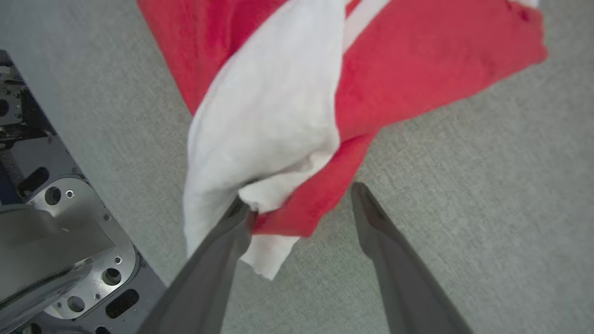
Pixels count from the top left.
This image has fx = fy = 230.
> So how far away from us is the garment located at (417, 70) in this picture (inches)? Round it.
4 in
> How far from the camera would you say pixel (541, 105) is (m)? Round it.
0.10 m
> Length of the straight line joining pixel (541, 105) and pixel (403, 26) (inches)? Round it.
3 in
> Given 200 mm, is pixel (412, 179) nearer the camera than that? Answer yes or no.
yes
